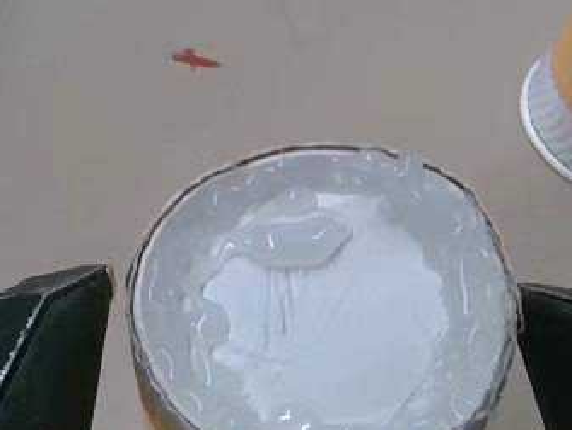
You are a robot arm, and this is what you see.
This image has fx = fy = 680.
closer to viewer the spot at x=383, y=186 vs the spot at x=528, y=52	The spot at x=383, y=186
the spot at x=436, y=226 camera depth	0.10 m
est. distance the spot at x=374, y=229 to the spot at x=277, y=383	0.03 m
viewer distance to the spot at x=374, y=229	0.10 m
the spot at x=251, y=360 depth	0.09 m
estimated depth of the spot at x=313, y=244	0.10 m
